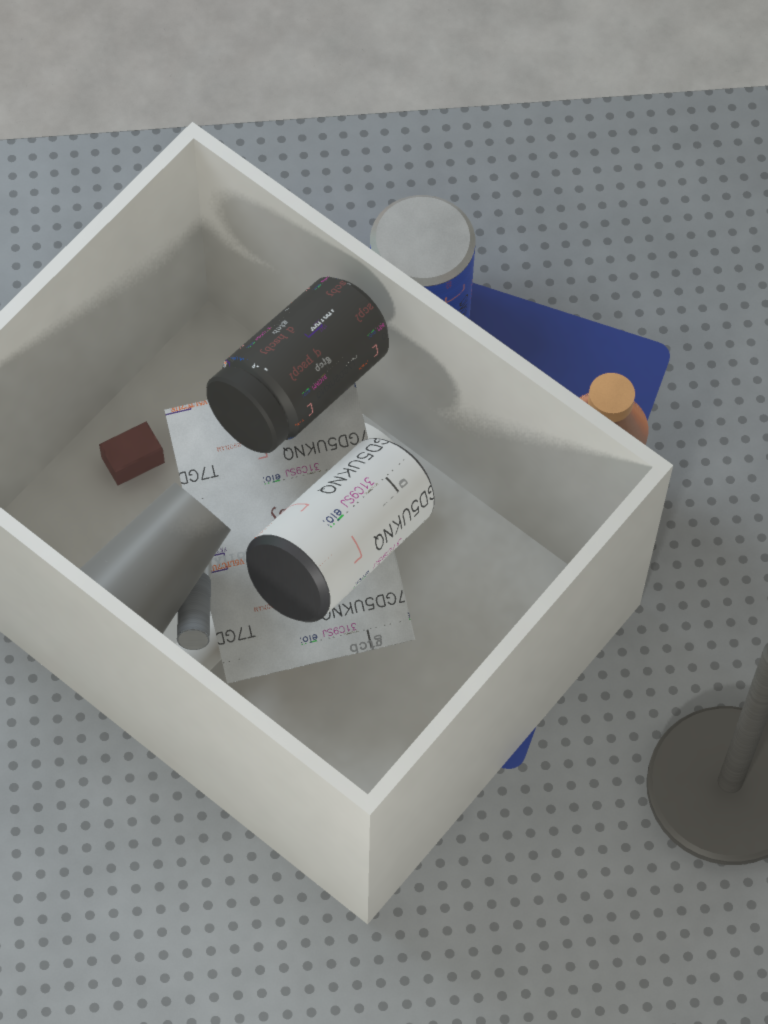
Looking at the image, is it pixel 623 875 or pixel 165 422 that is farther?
pixel 165 422

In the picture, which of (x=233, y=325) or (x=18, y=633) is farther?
(x=233, y=325)

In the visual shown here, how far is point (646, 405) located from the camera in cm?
201.1

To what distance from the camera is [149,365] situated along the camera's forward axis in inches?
79.42

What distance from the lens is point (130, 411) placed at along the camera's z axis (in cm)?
200.1

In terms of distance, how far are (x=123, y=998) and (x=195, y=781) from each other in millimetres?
153

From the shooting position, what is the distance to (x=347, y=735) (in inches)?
74.66

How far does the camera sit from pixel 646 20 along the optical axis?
3.217m

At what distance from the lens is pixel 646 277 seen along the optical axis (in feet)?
6.749

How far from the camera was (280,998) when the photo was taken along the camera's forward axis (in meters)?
1.820

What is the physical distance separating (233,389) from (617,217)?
443mm

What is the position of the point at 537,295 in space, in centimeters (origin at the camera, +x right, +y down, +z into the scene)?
(11.3, -16.0, 204.9)

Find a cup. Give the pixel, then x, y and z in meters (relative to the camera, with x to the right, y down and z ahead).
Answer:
[159,556], at (-0.142, 0.028, 1.751)

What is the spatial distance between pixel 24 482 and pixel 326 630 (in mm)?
275

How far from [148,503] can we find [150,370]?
4.21 inches

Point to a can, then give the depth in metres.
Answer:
[340, 530], 1.733 metres

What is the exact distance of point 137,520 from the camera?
1.769 meters

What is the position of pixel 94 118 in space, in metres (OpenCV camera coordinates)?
(-0.328, -0.446, 3.151)

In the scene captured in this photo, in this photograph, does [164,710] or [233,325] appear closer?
[164,710]
